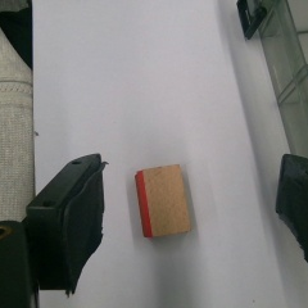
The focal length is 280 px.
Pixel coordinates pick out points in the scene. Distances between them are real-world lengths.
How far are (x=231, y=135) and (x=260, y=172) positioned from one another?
1.10 inches

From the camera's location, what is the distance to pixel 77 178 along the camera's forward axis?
0.260 feet

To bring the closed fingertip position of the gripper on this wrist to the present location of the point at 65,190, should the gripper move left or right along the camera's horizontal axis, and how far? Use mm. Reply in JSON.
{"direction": "left", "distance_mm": 37}

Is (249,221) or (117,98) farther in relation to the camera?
(117,98)

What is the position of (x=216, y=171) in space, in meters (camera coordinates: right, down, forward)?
(0.037, 0.010, 0.162)

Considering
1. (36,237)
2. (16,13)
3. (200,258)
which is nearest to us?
(36,237)

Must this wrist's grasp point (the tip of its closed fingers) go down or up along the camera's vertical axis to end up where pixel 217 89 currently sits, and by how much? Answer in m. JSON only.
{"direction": "up", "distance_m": 0.047}

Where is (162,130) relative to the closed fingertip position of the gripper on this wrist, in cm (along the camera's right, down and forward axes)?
(-0.9, -2.1, 5.8)

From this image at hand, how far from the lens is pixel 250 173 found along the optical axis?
0.528ft

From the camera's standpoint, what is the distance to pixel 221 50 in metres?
0.180

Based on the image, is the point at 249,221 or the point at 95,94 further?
the point at 95,94

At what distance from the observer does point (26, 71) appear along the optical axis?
20.6 centimetres

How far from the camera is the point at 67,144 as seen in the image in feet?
0.558

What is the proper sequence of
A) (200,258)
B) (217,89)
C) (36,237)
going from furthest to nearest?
1. (217,89)
2. (200,258)
3. (36,237)

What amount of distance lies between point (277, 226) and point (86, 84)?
14.3 cm

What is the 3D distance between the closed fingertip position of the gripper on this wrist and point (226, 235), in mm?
63

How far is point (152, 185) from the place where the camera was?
0.146 m

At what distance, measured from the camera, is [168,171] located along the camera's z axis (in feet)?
0.485

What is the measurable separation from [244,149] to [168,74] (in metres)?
0.067

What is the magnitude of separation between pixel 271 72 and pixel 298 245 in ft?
0.343

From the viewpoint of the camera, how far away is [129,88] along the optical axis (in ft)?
0.580

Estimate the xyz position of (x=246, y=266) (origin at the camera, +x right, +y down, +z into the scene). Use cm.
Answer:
(5.1, 6.1, 15.0)

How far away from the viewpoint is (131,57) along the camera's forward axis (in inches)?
7.16

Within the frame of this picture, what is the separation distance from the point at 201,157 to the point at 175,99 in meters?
0.040

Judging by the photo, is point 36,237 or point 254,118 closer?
point 36,237

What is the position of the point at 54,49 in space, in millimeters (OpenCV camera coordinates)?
(-65, -69, 186)
